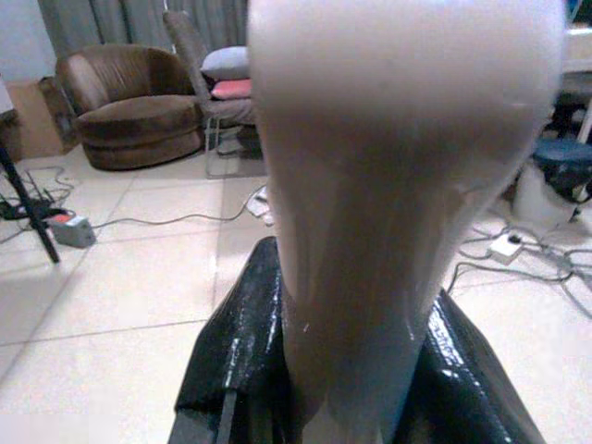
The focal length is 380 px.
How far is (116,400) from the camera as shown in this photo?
86.3 cm

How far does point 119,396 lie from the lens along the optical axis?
0.873 meters

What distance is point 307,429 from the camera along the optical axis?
0.063 metres

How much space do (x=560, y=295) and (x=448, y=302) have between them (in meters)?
1.267

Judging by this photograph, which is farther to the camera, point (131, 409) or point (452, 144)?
point (131, 409)

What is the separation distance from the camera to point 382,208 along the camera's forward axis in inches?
2.00

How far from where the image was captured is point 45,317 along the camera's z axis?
1.096 m

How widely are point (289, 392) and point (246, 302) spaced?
1.6 cm

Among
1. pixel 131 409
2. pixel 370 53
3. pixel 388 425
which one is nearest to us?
pixel 370 53

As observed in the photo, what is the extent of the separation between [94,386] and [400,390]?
1044 millimetres

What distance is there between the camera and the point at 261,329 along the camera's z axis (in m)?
0.058

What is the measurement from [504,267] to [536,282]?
9.8 centimetres

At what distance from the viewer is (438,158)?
4.9cm

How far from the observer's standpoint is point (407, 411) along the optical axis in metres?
0.060

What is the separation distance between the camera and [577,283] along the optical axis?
44.22 inches

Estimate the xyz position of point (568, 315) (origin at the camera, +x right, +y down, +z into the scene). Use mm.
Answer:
(730, 254, 1019)

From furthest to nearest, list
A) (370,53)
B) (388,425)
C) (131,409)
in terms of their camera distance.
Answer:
(131,409) → (388,425) → (370,53)

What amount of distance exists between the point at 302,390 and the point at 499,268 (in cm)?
131.1

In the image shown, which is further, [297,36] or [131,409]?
[131,409]

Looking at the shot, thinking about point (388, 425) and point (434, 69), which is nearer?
point (434, 69)

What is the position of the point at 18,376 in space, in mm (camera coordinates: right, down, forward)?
(-693, 380, 930)

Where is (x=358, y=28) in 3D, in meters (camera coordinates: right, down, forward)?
(0.007, -0.024, 0.047)
